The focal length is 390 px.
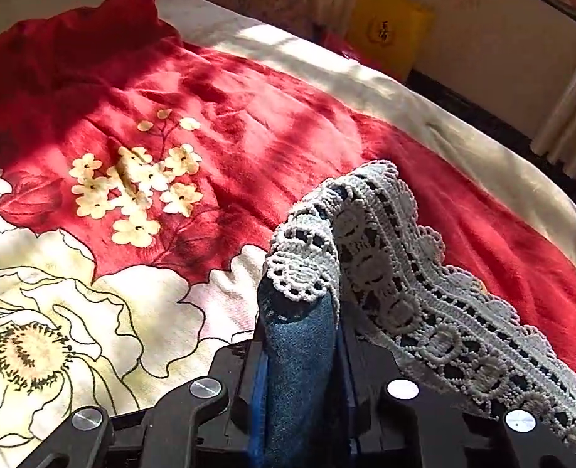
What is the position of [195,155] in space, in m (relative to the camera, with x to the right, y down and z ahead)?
(-0.065, -0.054, 0.261)

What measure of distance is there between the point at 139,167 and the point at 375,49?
1417mm

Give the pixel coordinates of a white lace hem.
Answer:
[403, 288]

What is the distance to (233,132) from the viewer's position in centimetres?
27.7

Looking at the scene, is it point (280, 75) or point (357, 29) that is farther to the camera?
point (357, 29)

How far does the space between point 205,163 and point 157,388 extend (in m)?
0.156

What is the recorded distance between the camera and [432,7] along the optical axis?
1.258 m

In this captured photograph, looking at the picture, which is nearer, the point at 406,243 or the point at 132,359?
the point at 406,243

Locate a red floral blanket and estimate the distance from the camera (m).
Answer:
(64,200), 0.222 m

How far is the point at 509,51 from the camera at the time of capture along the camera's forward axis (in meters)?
1.162

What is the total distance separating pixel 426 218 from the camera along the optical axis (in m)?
0.254

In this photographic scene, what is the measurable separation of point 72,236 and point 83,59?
8.77 inches

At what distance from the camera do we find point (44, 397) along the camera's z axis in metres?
0.139

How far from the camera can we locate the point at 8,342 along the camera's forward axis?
0.490 feet

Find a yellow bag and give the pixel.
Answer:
(387, 27)

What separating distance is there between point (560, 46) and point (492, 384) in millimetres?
1468

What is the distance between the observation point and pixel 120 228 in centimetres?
21.7

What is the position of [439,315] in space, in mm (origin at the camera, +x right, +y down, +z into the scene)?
(50, 28, 120)

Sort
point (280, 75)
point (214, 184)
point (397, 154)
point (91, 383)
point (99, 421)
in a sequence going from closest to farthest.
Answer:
1. point (99, 421)
2. point (91, 383)
3. point (214, 184)
4. point (397, 154)
5. point (280, 75)

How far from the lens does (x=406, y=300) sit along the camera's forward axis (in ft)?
0.406
